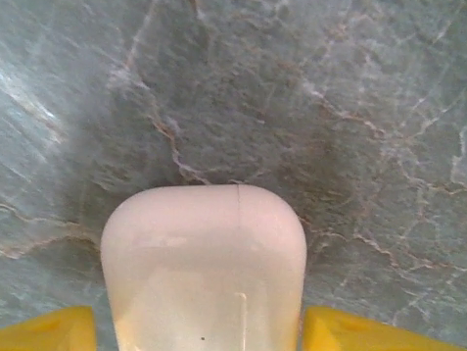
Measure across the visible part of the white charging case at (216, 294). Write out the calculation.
True size ≈ 4.3 cm
Opposite edges: (108, 294), (301, 294)
Size in the image = 301 − 108 = 193 px
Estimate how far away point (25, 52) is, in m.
0.077
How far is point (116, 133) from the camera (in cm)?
8.5
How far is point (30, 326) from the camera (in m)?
0.078
